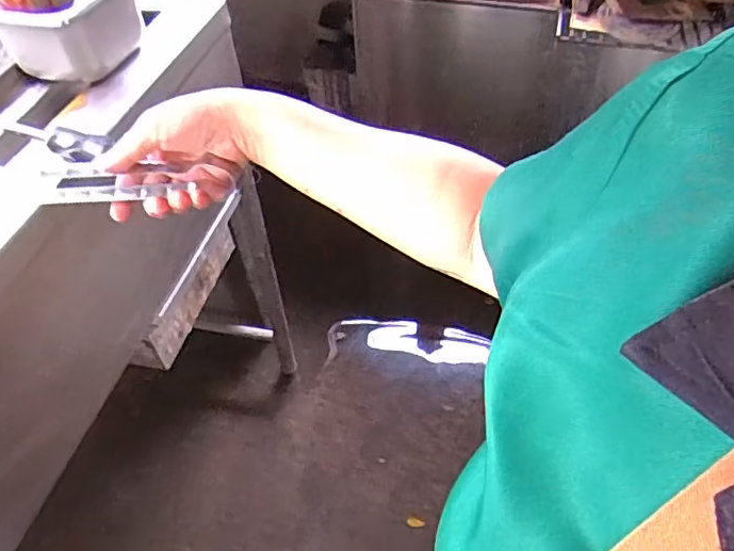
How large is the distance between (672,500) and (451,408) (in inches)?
58.69

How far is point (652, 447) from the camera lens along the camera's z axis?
0.647 feet

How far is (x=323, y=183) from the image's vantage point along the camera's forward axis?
18.53 inches

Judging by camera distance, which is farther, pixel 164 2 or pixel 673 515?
pixel 164 2

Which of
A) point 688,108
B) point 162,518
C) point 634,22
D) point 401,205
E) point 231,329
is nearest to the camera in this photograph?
point 688,108

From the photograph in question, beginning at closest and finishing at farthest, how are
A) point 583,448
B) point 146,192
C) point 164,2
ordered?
point 583,448 < point 146,192 < point 164,2

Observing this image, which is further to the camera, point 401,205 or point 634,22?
point 634,22

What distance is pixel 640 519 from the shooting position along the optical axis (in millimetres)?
196

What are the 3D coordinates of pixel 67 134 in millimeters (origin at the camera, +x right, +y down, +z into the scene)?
(-320, -151, 654)

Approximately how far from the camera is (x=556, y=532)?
0.22m

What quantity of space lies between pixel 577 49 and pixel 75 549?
1.65 metres

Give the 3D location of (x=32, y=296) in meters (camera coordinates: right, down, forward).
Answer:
(-0.374, 0.023, 0.691)

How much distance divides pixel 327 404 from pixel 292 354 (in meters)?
0.17

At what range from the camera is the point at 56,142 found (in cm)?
65.5

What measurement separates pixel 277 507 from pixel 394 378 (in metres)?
0.46

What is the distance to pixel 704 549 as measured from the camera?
181 millimetres

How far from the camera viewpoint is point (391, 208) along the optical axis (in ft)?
1.47

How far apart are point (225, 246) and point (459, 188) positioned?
0.80 m

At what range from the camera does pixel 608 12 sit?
1359 mm

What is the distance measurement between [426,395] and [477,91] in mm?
863

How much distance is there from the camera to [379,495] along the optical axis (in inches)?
58.23

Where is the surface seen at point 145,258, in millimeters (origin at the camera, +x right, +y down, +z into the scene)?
(-308, -24, 851)

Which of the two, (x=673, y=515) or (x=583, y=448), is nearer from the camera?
(x=673, y=515)
